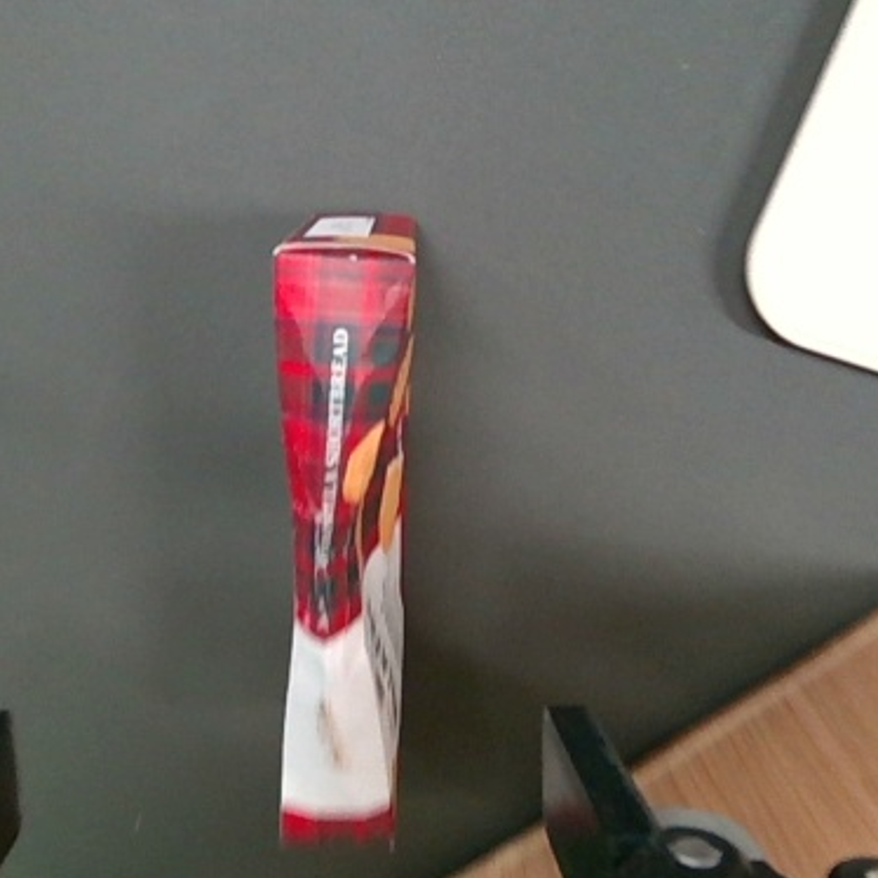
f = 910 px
| the box at (343, 637) left-right relation to gripper | right |
| end effector advance needed to reach the box at (343, 637) | 11.8 cm |
